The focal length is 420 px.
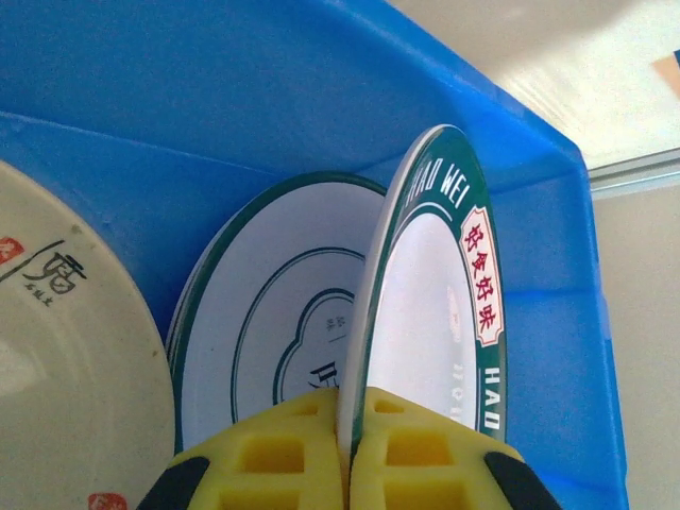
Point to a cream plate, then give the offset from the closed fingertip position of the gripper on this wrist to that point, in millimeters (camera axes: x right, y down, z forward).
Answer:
[64, 361], offset (-72, -7, 12)

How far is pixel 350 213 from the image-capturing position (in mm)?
185

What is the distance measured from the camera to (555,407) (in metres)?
0.212

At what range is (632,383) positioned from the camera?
571mm

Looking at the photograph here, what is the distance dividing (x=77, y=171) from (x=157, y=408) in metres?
0.079

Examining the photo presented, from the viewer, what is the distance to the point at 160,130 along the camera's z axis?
13.8cm

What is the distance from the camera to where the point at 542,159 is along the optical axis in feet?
0.639

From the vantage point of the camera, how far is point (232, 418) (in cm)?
13.9

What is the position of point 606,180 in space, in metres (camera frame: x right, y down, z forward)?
(0.385, -0.108, 0.600)

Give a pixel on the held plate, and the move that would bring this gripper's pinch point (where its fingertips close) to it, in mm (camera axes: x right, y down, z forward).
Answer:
(437, 308), offset (38, -13, 77)

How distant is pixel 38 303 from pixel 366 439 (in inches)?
3.51

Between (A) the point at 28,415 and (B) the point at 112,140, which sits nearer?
(A) the point at 28,415

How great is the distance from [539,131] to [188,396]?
16.4 centimetres

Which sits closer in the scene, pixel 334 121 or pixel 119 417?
pixel 119 417

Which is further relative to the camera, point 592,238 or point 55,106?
point 592,238

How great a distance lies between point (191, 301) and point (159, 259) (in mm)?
29

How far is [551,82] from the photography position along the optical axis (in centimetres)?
37.6

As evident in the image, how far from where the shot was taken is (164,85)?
0.370 feet

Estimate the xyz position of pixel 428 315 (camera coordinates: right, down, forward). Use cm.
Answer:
(3.5, 2.4, 16.5)
